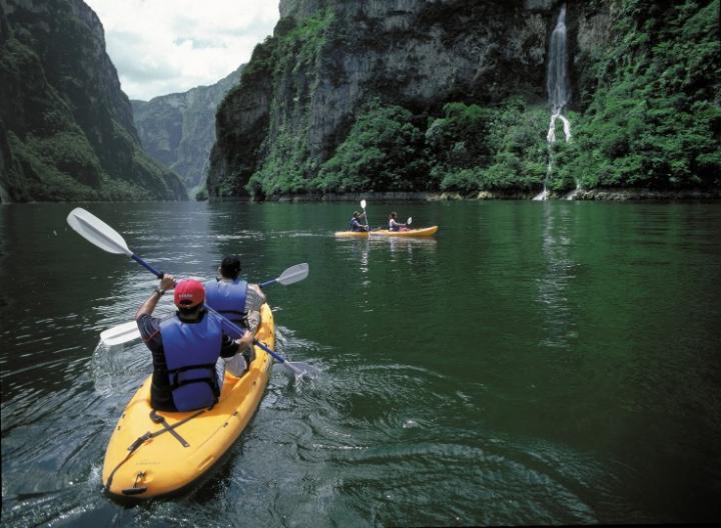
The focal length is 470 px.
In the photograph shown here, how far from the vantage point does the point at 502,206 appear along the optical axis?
45.9 metres

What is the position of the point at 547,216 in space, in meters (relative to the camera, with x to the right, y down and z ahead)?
(12.38, -3.15, 31.34)

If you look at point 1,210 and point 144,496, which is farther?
point 1,210

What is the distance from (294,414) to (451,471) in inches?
77.5

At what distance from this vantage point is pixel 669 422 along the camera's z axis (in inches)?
194

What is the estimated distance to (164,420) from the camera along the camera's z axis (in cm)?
436

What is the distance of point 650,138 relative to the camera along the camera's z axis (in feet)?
160

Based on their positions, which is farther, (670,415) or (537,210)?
(537,210)

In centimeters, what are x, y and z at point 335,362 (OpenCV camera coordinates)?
(-36, 146, 698)

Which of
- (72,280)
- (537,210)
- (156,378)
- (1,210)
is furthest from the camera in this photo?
(1,210)

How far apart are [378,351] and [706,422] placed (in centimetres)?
414

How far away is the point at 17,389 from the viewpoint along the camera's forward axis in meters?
6.12

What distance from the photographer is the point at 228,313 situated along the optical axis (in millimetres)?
5977

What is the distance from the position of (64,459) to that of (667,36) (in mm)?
73697

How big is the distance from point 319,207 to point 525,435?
5714cm

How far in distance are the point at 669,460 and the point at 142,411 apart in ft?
16.1

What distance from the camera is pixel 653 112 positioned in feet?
169

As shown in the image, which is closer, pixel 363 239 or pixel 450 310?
pixel 450 310

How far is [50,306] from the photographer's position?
10414 mm

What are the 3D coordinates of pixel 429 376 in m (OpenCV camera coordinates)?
(0.92, 1.51, 6.33)

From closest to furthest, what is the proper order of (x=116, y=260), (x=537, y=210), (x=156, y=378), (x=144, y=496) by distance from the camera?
1. (x=144, y=496)
2. (x=156, y=378)
3. (x=116, y=260)
4. (x=537, y=210)

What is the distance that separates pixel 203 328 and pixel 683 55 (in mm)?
66618

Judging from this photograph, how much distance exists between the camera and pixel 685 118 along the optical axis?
162 ft
